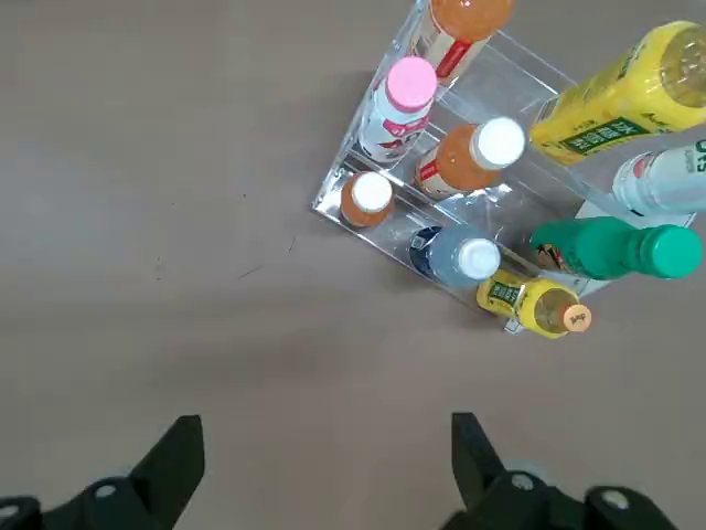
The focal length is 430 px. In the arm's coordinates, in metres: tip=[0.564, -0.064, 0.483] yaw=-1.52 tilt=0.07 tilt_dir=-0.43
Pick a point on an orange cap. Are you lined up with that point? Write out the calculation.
Orange cap: pixel (577, 318)
Where the gripper would land: (340, 285)
Error right in the image ≈ 0.239 m
Error up in the image ≈ -0.015 m
Image right, in the arm's axes = (cos(yaw), sin(yaw)) = (cos(-1.52), sin(-1.52)) = (0.051, -0.999)
Image up, in the arm's axes = (-sin(yaw), cos(yaw)) = (0.999, 0.051)
Move = error right × image right + error up × image up = 0.239 × (0.051, -0.999) + (-0.015) × (0.999, 0.051) = (-0.003, -0.240) m
Target = tip + move = (0.564, -0.064) + (-0.003, -0.240) = (0.561, -0.304) m
Distance to move = √((-0.003)² + (-0.240)²) = 0.240 m
Lined up (within 0.02 m)? 0.240 ≥ 0.02, so no
